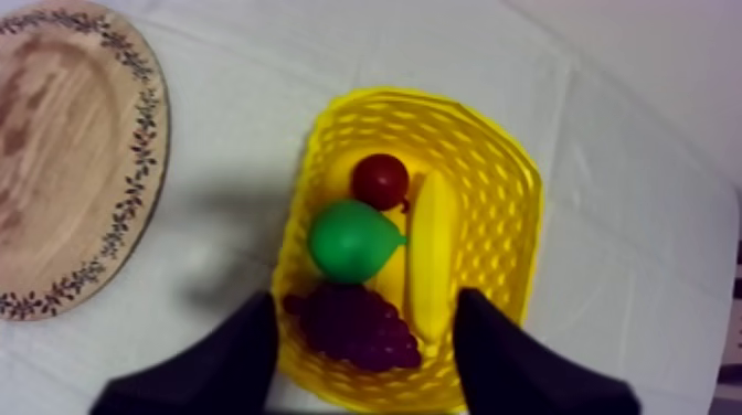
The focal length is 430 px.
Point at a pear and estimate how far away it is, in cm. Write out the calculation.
Position in the image: (351, 242)
Edge pixels: (319, 212), (379, 269)
Size in pixels = √((379 − 319)² + (269 − 212)²) = 83 px
Actual size ≈ 6.2 cm
Depth = focal length × actual size ÷ size in pixels = 430 × 6.2 ÷ 83 = 32.1 cm
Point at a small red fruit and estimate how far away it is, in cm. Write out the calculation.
Position in the image: (381, 180)
Edge pixels: (352, 179), (408, 184)
Size in pixels = √((408 − 352)² + (184 − 179)²) = 56 px
Actual size ≈ 4.4 cm
Depth = focal length × actual size ÷ size in pixels = 430 × 4.4 ÷ 56 = 33.8 cm
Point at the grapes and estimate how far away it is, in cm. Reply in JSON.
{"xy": [353, 327], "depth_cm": 30.3}
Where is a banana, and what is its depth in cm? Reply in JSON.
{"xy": [431, 248], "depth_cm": 35.3}
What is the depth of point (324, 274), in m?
0.317
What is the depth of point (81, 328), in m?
0.285
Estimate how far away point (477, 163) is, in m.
0.350
